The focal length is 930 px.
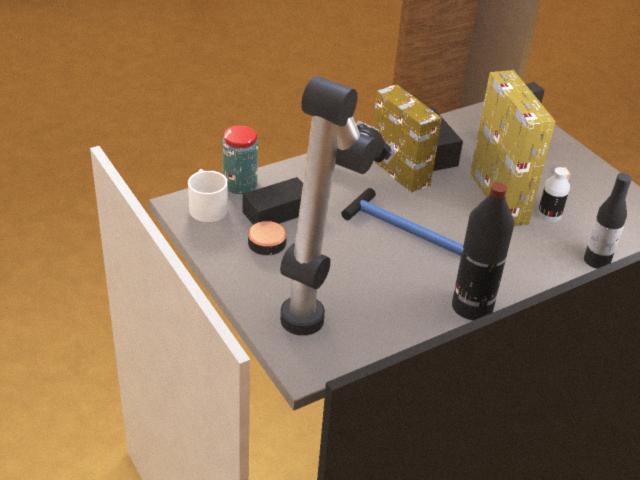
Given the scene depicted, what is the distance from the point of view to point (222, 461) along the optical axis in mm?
1839

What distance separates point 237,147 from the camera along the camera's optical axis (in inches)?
83.35

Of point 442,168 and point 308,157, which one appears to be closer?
point 308,157

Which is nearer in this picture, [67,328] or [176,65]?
[67,328]

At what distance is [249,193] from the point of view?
211.9 centimetres

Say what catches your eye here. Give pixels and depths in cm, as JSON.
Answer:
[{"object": "bottle", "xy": [554, 196], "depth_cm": 214.5}, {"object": "mug", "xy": [207, 196], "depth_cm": 207.3}]

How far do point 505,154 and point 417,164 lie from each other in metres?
0.208

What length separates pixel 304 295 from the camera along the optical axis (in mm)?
1813

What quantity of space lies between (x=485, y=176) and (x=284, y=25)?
2.761 metres

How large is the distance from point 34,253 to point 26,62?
4.529ft

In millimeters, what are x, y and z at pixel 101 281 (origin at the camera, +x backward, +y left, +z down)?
(-3239, 759, 144)

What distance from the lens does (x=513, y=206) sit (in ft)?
6.980

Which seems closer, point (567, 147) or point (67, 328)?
point (567, 147)

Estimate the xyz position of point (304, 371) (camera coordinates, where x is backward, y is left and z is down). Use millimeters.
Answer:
(-1791, 30, 252)

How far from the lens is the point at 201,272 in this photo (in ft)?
6.529

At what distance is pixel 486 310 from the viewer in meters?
1.911

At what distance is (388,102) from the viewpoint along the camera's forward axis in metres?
2.201

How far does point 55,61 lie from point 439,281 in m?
2.936
